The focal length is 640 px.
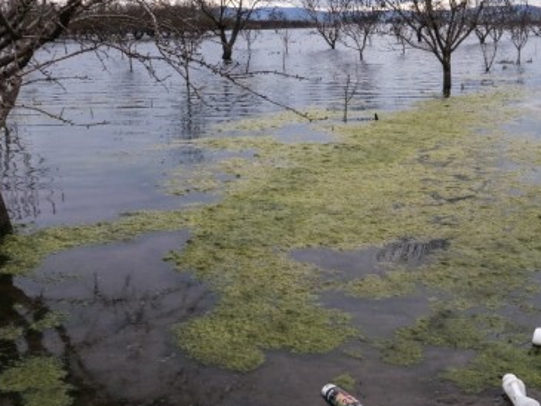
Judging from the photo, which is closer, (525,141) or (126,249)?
(126,249)

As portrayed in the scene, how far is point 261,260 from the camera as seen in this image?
6.09 meters

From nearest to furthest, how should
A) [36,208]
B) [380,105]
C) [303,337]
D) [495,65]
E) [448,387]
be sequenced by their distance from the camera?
[448,387] < [303,337] < [36,208] < [380,105] < [495,65]

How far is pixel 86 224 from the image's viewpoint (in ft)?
24.4

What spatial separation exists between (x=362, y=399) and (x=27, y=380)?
2.11m

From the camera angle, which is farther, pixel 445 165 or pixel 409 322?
pixel 445 165

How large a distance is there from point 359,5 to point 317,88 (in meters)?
33.0

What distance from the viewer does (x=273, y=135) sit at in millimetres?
12918

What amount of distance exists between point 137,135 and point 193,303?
27.9 ft

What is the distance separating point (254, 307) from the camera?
5.11 m

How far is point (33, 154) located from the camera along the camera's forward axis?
11554 mm

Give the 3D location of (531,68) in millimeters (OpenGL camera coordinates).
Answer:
(12237, 6323, -29445)

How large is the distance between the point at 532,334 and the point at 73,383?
312cm

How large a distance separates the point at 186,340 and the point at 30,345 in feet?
3.51

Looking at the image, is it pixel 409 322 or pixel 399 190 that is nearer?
pixel 409 322

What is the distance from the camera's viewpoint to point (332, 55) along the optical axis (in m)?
41.8

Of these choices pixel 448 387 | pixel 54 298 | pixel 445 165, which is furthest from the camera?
pixel 445 165

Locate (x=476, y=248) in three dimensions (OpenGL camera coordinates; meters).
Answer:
(2.01, -0.44, -6.13)

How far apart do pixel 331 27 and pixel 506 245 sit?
48.4 meters

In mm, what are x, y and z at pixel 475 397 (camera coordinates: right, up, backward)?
(1226, -1172, -3734)

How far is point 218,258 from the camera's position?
20.3 ft

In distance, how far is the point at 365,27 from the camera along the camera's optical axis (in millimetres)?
41749

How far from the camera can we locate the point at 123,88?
22464 mm
